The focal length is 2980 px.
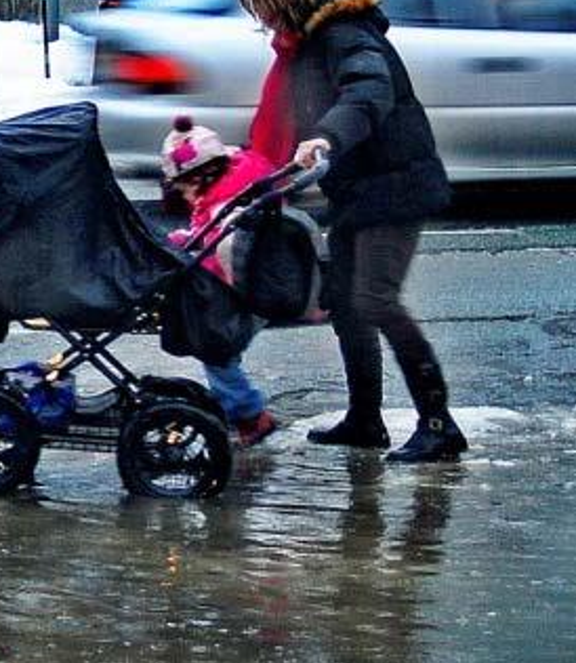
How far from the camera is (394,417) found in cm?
944

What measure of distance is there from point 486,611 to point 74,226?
6.04 feet

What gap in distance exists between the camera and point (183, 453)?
809 cm

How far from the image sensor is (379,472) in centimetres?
853

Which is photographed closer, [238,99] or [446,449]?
[446,449]

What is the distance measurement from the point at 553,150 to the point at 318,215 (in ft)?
4.51

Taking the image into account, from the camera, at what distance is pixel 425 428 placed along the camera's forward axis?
8732mm

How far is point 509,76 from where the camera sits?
15198mm

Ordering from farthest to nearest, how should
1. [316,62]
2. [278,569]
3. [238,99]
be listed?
[238,99] > [316,62] > [278,569]

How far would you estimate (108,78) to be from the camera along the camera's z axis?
49.9ft

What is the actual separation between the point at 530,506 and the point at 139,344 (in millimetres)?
3309

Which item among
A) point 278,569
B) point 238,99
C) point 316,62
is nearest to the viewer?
point 278,569

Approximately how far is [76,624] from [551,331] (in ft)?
16.8

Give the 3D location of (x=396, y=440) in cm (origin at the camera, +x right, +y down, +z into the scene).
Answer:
(33, 33, 907)

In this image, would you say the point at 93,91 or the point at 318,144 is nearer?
the point at 318,144

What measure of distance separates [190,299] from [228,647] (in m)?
1.88

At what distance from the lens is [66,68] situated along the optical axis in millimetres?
29385

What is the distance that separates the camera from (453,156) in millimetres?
15280

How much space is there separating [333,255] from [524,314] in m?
3.23

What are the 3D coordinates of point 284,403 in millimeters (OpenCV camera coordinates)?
(-10, 235, 9827)

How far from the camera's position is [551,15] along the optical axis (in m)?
15.4

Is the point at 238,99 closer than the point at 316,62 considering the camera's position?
No

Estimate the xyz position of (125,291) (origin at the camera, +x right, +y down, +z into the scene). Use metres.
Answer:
(-0.43, -0.11, 7.96)
